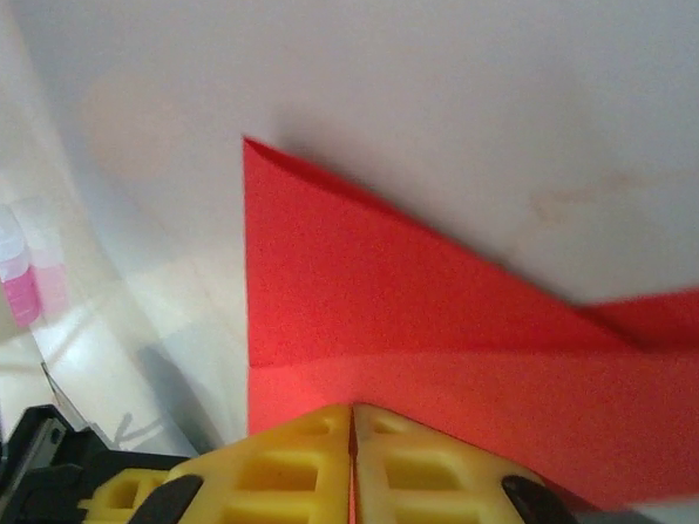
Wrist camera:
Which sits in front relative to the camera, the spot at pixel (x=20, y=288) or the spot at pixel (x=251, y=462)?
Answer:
the spot at pixel (x=251, y=462)
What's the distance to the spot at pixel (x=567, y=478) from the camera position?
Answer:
6.5 cm
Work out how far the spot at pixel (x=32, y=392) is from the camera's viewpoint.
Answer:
67.0 cm
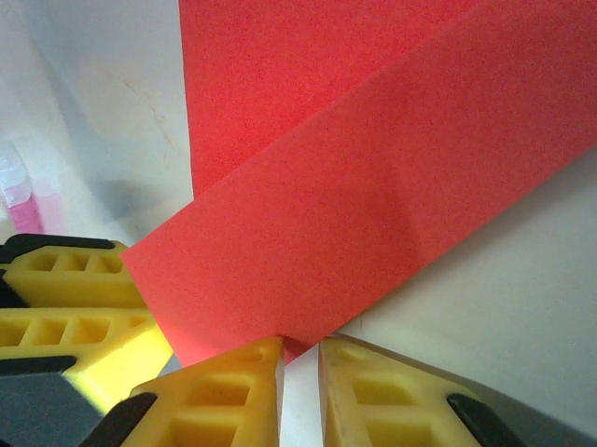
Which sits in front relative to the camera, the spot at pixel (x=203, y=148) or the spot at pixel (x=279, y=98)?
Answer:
the spot at pixel (x=279, y=98)
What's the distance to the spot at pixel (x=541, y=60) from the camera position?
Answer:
4.4 cm
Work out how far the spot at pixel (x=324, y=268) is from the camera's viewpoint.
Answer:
7.7 cm
